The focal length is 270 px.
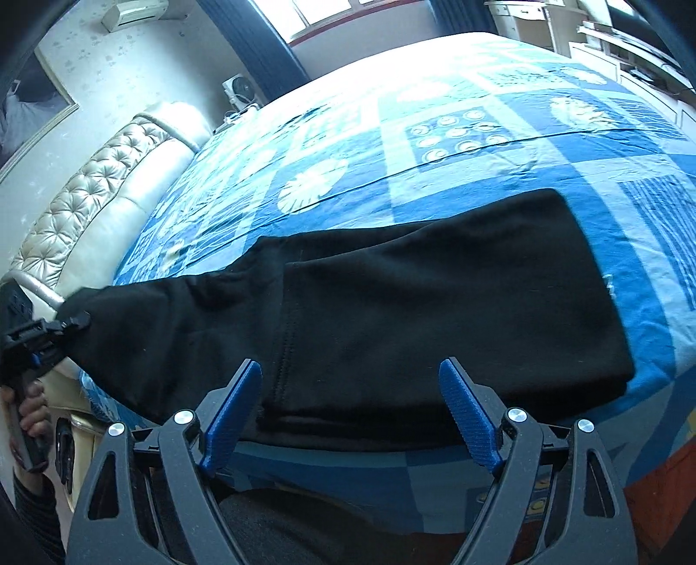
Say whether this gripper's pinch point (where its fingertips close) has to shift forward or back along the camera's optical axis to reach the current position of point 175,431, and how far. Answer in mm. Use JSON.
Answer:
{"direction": "back", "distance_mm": 71}

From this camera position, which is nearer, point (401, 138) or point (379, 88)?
point (401, 138)

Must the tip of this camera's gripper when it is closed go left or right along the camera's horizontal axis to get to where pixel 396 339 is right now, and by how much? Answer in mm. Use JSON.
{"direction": "right", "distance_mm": 28}

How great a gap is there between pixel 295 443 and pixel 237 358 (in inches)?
4.22

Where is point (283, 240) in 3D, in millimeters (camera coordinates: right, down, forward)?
(-79, -58, 300)

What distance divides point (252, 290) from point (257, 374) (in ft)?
0.623

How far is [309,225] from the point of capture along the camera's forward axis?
1.080 ft

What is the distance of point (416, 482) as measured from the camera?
140 millimetres

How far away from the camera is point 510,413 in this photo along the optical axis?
6.9 centimetres

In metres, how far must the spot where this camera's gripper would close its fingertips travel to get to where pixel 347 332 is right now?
0.064

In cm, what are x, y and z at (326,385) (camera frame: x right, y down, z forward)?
(-1.8, 6.6, 17.8)

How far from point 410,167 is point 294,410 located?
0.300 metres

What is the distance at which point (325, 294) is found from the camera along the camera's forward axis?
0.711 ft

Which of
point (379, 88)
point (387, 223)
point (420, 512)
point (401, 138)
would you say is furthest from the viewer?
point (379, 88)

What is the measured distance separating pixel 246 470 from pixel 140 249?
1.033 metres

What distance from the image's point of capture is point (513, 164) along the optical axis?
237 mm

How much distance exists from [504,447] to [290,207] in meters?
0.384

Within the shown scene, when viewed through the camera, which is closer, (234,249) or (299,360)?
(299,360)

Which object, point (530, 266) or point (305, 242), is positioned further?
point (305, 242)

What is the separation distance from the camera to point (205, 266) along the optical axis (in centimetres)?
41.0

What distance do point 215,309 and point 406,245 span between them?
23.2 centimetres

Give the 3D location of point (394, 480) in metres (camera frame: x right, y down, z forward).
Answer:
(0.029, 0.130, 0.146)

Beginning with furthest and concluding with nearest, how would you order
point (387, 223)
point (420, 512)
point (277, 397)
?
point (387, 223) > point (277, 397) > point (420, 512)

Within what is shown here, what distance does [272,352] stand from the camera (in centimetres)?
21.6

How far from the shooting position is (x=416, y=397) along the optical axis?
5.76 inches

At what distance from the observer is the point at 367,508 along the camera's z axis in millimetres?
144

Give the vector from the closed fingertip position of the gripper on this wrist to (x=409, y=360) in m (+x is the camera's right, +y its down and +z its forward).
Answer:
(0.035, 0.007, 0.032)
